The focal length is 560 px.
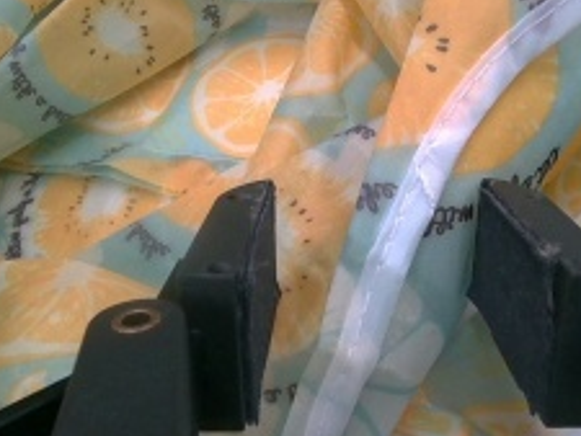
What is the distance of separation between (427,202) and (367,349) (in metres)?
0.03

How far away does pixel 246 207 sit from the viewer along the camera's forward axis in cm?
9.3

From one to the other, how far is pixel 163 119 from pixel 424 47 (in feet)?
0.34

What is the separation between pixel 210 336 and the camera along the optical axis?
75mm

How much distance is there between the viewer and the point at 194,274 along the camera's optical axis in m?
0.07

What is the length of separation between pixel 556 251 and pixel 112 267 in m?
0.12

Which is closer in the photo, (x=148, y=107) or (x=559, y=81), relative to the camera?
(x=559, y=81)

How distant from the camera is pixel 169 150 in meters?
0.18

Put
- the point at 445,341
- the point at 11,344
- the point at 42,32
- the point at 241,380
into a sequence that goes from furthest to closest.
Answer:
the point at 42,32, the point at 11,344, the point at 445,341, the point at 241,380

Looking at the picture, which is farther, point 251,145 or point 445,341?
point 251,145

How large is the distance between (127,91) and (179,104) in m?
0.02

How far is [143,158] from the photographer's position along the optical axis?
0.584ft

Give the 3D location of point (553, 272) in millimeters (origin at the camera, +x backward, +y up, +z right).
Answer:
(-69, -7, 34)

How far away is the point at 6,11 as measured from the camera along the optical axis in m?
0.17

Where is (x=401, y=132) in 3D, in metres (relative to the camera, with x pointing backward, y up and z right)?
(-0.104, 0.016, 0.021)

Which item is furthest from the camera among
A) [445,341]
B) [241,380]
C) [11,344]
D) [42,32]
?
[42,32]

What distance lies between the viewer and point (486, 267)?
0.289 feet

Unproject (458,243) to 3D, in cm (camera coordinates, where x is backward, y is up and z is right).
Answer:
(-9.1, -0.4, 2.8)

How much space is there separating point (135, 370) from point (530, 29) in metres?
0.09

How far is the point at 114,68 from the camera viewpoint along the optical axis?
180 mm

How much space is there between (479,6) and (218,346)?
79 millimetres

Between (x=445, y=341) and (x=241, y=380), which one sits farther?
(x=445, y=341)

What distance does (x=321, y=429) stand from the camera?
10.2 centimetres
